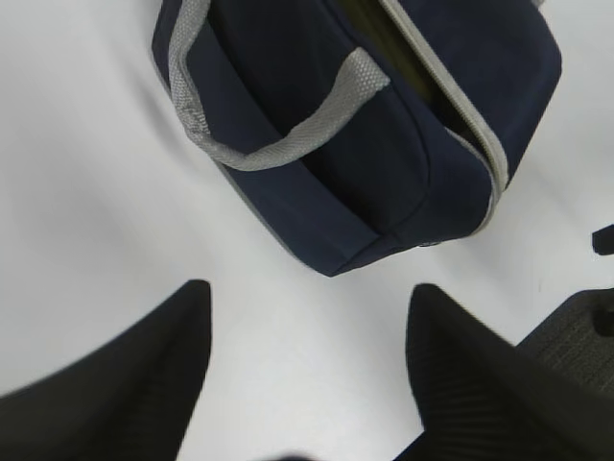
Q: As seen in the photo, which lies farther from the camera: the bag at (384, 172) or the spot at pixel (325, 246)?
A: The spot at pixel (325, 246)
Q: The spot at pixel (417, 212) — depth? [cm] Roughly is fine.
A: 23 centimeters
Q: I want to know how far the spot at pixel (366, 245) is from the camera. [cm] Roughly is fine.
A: 29 centimeters
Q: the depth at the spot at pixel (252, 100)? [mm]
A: 276 millimeters
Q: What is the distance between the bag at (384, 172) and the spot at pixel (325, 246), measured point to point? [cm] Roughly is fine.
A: 12 centimeters
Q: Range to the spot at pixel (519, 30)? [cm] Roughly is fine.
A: 23 centimeters
